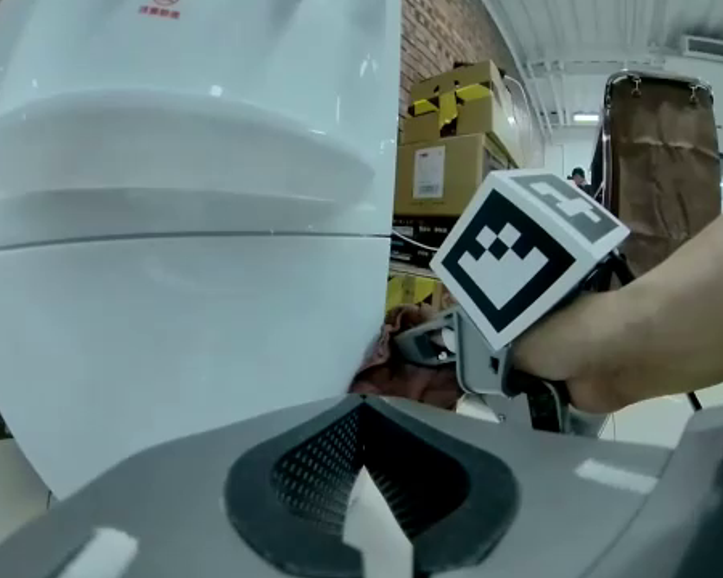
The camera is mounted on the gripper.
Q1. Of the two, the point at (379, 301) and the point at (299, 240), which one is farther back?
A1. point at (379, 301)

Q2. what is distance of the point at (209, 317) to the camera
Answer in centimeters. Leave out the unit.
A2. 11.9

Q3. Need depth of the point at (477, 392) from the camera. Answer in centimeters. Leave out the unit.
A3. 12.7

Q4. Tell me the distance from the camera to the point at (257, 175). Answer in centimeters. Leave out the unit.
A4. 11.6

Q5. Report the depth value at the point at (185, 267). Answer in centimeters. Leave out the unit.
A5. 10.4

